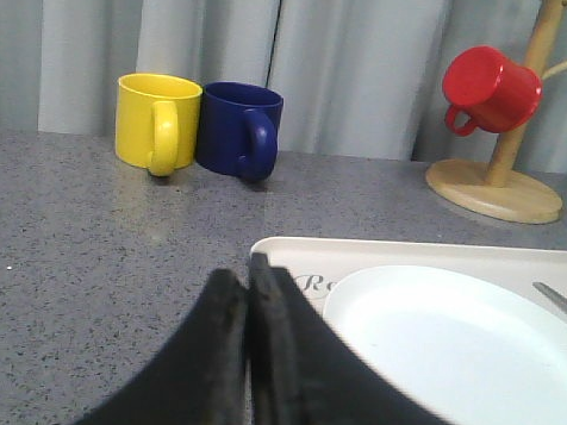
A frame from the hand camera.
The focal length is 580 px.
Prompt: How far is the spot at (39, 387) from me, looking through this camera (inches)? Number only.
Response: 12.6

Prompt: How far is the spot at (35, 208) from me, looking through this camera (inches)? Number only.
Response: 19.3

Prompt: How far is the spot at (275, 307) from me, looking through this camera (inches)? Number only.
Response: 4.0

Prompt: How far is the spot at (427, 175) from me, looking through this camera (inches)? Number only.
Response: 27.6

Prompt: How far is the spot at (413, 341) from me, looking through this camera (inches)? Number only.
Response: 16.4

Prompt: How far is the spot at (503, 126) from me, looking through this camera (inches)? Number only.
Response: 23.9

